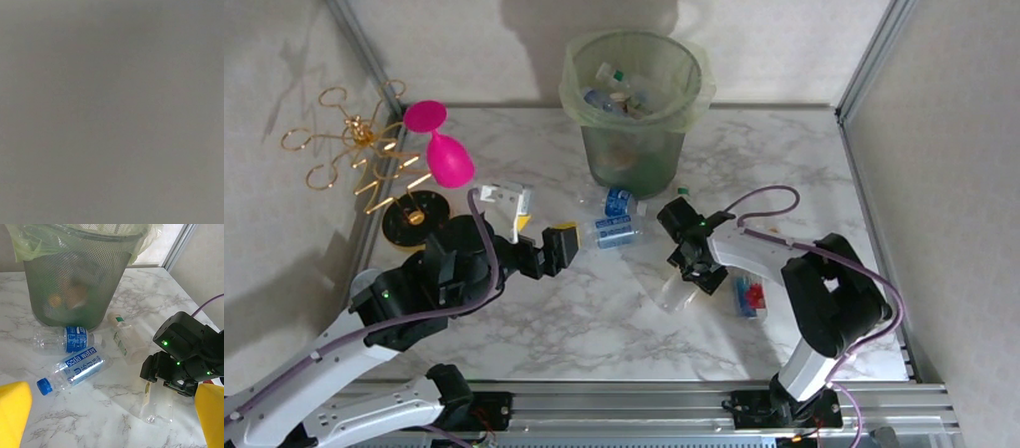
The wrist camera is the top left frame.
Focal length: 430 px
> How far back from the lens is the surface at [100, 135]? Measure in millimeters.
It's 54mm away.
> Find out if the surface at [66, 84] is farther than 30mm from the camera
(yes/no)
Yes
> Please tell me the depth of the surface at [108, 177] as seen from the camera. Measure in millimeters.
The depth is 55mm.
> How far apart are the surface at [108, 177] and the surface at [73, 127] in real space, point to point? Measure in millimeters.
It comes to 8mm.
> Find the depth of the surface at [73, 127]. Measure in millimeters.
It's about 53mm away.
